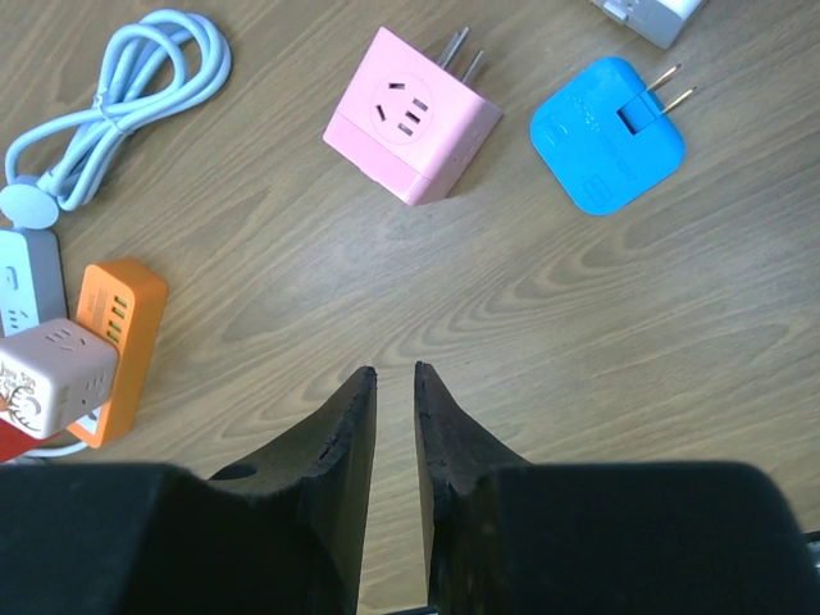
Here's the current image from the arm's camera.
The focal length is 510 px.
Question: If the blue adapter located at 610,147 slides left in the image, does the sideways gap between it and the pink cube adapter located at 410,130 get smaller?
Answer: yes

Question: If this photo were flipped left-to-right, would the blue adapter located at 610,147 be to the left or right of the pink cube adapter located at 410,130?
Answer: left

